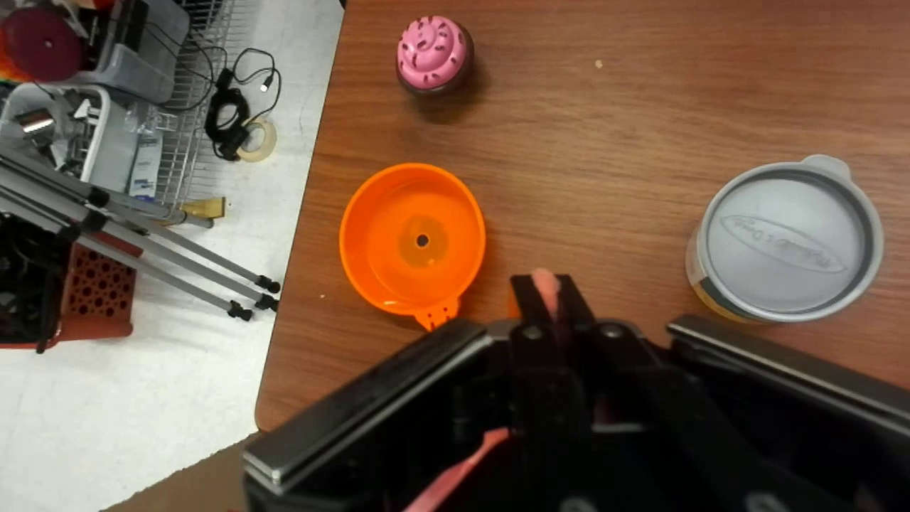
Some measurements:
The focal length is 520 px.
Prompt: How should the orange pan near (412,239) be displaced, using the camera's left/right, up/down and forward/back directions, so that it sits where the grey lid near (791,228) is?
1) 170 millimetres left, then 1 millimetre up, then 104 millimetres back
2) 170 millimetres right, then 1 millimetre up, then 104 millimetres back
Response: 2) 170 millimetres right, then 1 millimetre up, then 104 millimetres back

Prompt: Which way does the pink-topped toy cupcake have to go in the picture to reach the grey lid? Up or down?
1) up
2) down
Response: 2) down

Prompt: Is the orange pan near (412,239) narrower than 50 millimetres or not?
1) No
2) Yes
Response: 1) No

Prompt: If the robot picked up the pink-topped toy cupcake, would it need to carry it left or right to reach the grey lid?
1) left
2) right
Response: 2) right

